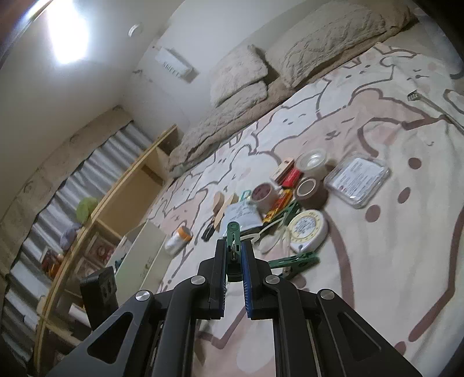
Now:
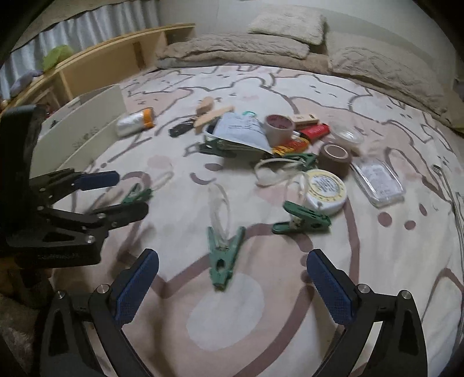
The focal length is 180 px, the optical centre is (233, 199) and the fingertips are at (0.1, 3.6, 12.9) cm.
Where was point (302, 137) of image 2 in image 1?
[285, 189]
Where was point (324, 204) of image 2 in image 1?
[304, 244]
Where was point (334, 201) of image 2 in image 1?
[312, 236]
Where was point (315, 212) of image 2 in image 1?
[297, 255]
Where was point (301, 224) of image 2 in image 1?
[291, 269]
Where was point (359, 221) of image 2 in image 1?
[346, 234]
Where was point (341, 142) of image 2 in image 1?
[311, 171]
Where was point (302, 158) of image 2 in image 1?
[285, 212]
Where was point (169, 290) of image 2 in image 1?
[222, 343]
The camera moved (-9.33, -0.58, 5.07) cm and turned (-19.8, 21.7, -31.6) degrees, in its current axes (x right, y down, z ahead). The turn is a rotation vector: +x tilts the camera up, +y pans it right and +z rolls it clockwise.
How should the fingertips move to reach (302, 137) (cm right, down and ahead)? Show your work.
Same point in image 1: (285, 189)
Lens distortion: too large to triangulate
Estimated depth ≈ 22.9 cm
Right of the camera ≈ 9.7 cm
Down from the camera ≈ -8.7 cm
From the fingertips = (right, down, depth) - fingertips = (9.7, -8.7, 22.9) - (0.1, 3.6, 12.9) = (9.6, -12.3, 10.0) cm
If I closed now, would that point be between the fingertips? no
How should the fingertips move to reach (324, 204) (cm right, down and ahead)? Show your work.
Same point in image 1: (304, 244)
Lens distortion: small
With the camera's turn undone = (304, 244) rotated by (19.8, -21.7, 31.6) degrees = (219, 192)
Disparity in x = 219 - 324 = -105 px
Pixels from centre = 219 - 233 = -14 px
Depth = (focal length × move right - pixels from centre × move ahead) / disparity = (180 × (-9.33) - (-14) × 5.07) / (-105) = (-1679.4 - (-70.98)) / (-105) = -1608.42 / (-105) = 15.3 cm
Right of the camera ≈ 8.6 cm
Down from the camera ≈ 0.4 cm
From the fingertips = (right, down, depth) - fingertips = (8.6, 0.4, 15.3) - (0.1, 3.6, 12.9) = (8.5, -3.2, 2.4) cm
If I closed now, would that point be between the fingertips? no
